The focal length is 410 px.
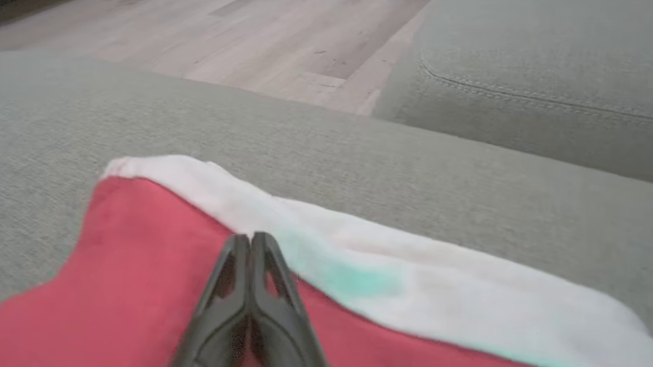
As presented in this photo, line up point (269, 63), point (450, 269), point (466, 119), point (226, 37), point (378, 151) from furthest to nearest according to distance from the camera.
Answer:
1. point (226, 37)
2. point (269, 63)
3. point (466, 119)
4. point (378, 151)
5. point (450, 269)

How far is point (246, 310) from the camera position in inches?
3.08

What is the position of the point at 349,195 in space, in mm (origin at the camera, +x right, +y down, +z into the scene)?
(10, 5, 187)

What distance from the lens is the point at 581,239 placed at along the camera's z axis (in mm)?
177

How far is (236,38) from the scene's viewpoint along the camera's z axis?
4.551 ft

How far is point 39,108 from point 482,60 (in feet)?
1.21

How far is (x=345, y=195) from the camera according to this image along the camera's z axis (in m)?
0.19

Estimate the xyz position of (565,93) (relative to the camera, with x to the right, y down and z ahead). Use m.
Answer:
(0.188, -0.071, 0.372)

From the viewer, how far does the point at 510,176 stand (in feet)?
0.71

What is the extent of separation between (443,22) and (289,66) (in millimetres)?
786

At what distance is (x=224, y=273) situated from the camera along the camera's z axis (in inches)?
3.41

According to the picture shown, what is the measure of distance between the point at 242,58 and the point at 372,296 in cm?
124.8

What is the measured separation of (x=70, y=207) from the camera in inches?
6.59

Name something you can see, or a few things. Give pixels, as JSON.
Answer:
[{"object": "white band", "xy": [444, 297]}, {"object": "garment", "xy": [87, 346]}]

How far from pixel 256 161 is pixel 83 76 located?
8.11 inches

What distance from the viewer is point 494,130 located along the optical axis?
38.4cm

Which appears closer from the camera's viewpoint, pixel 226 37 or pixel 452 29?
pixel 452 29

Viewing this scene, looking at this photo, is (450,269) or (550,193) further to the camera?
(550,193)
